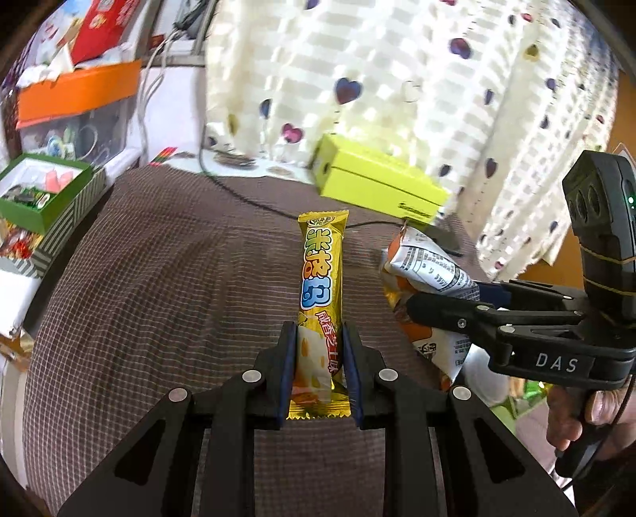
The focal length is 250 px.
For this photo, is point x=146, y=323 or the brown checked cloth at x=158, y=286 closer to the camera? Point x=146, y=323
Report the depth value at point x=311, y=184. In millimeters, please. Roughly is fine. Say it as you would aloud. Four hundred sixty millimetres
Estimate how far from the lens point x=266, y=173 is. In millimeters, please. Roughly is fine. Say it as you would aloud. Four hundred sixty-three millimetres
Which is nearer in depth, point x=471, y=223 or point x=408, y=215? Point x=408, y=215
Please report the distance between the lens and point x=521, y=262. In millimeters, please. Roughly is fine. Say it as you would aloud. Seven hundred sixty-six millimetres
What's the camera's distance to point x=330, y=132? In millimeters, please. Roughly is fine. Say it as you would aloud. Four hundred eighty-nine millimetres
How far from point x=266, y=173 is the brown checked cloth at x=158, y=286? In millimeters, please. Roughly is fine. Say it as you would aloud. Three hundred thirty-five millimetres
